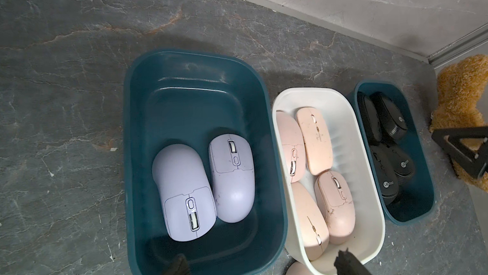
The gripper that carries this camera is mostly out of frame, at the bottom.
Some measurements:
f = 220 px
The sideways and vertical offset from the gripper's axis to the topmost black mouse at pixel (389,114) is 238 millimetres right and 45 millimetres down.
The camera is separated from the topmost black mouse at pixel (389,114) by 407 millimetres.
